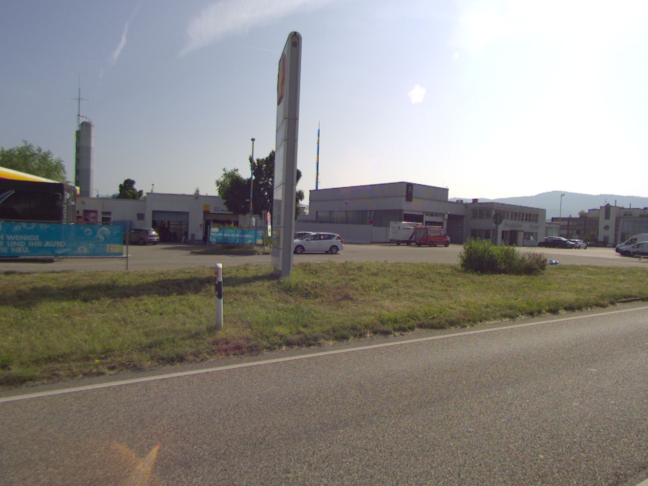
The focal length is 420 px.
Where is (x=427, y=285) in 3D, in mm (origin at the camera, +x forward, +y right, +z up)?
(11591, 2822, -1113)

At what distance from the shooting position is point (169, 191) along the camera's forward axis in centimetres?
4291

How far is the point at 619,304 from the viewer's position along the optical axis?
37.0ft

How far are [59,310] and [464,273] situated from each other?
496 inches

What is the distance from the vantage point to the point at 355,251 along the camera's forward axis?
3201 centimetres

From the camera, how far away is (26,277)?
33.0 feet

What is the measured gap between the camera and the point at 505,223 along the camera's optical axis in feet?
228

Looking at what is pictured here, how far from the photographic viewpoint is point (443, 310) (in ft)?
28.1

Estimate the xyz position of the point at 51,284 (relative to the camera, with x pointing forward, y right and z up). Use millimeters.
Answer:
(9166, -6037, -887)

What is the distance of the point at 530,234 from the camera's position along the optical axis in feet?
247

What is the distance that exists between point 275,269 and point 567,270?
467 inches

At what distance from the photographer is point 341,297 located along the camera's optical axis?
30.5ft

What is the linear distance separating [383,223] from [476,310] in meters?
55.2

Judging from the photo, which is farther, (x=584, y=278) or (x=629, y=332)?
(x=584, y=278)

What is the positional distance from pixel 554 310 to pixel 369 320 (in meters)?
5.27

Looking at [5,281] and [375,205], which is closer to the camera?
[5,281]

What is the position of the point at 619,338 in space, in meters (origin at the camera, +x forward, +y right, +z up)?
(7.08, 4.87, -1.51)

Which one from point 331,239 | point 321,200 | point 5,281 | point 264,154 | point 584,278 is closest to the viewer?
point 5,281

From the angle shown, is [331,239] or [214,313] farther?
[331,239]

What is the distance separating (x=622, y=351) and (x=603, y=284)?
26.3 ft

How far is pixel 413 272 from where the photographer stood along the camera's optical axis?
14279 millimetres

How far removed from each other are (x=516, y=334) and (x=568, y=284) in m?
7.75

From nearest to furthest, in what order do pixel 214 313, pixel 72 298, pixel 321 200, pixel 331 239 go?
pixel 214 313 < pixel 72 298 < pixel 331 239 < pixel 321 200
